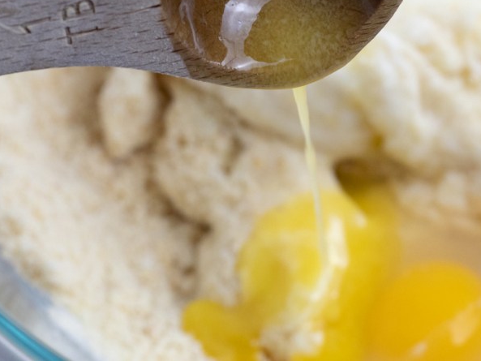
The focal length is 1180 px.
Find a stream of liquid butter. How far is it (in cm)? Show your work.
Pixel: (311, 165)
Endpoints: (300, 88), (324, 264)
Apparent span = √((324 − 300)² + (264 − 88)²) = 178 px
True span ≈ 3.9 cm
Depth = focal length × true span ÷ apparent span = 1180 × 3.9 ÷ 178 = 25.9 cm
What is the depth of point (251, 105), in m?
0.28
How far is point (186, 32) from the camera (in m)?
0.22
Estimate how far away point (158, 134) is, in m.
0.29
